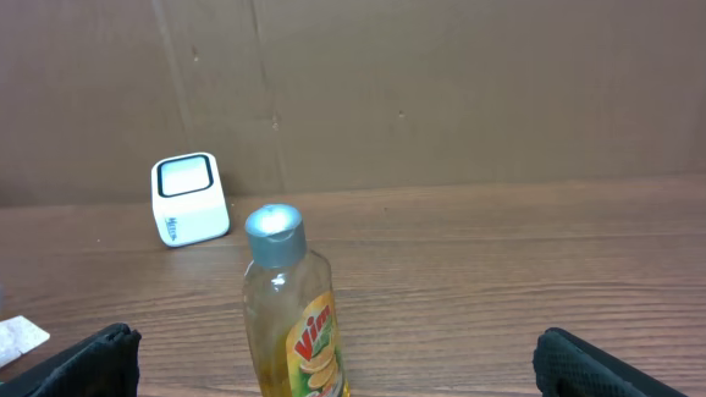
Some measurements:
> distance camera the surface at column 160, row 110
61.7 centimeters
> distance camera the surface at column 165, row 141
64.0 centimeters
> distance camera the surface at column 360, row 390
29.8 centimeters
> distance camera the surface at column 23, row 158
68.3 centimeters
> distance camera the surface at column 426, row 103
57.4 centimeters
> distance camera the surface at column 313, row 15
53.7 centimeters
